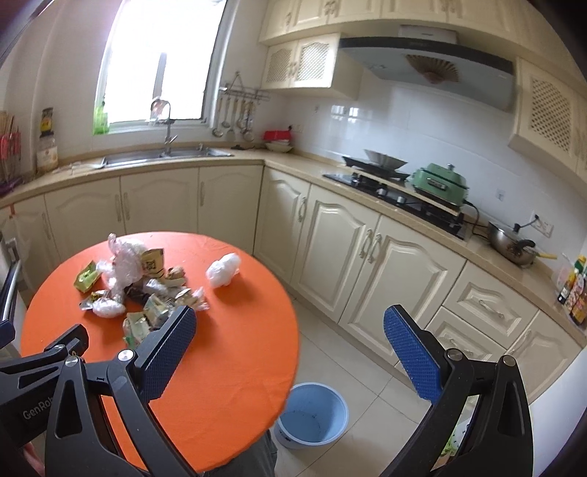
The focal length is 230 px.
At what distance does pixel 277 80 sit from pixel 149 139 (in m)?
1.054

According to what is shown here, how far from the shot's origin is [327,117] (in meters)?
1.569

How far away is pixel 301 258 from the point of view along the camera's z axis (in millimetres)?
1322

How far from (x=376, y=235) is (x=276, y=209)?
2.192 feet

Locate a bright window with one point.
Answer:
[154, 70]

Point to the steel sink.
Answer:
(164,156)

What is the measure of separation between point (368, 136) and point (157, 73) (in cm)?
160.9

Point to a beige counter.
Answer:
(301, 161)

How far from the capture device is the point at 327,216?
1.116 metres

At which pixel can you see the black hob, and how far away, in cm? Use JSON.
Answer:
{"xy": [418, 208], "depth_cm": 92.0}

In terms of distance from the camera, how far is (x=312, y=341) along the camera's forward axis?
117.8 cm

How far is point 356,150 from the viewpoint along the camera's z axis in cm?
147.7

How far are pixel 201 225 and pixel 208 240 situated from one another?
797 mm

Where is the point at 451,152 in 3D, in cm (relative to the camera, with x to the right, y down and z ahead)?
(95.8, -52.3, 99.9)

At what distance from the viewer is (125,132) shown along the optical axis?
110.7cm

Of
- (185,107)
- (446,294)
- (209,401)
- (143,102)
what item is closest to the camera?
(209,401)

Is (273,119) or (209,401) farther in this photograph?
(273,119)

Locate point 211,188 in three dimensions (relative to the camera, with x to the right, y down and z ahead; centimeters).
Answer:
(-44.6, -30.7, 122.4)

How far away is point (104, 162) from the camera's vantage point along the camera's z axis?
0.903m

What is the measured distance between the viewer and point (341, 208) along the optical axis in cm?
104.4

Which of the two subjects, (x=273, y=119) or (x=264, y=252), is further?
(x=273, y=119)

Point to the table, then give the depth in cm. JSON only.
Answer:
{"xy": [226, 351], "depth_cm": 30.1}

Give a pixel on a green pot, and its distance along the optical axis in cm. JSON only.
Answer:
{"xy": [441, 184], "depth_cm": 74.8}
